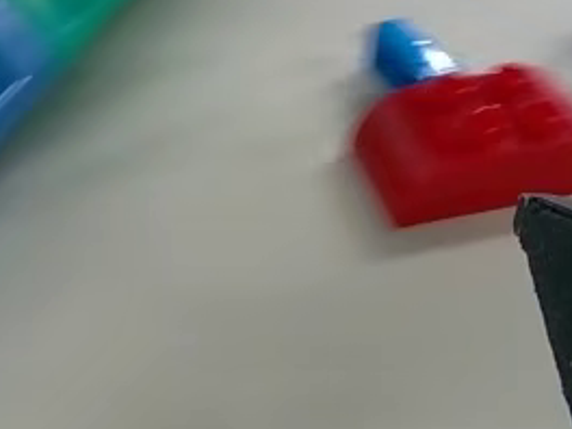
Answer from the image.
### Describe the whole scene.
A red toy-style block with raised studs sits on a pale surface, with a small shiny blue object just behind it. A blurry blue and green object fills the top left corner, and a dark gripper finger comes in at the right edge. The picture is somewhat blurred.

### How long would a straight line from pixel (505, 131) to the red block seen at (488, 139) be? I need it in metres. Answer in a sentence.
In the real scene, pixel (505, 131) and the red block seen at (488, 139) are separated by 0.007 metres, point to point.

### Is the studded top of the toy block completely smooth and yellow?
No, the block is red and has raised studs on top.

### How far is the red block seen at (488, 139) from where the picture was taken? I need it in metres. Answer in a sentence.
The red block seen at (488, 139) lies at roughly 0.218 metres from the camera.

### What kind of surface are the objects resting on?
A plain, pale, off-white surface

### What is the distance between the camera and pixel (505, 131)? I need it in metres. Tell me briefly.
Pixel (505, 131) has a depth from the camera of 0.221 metres.

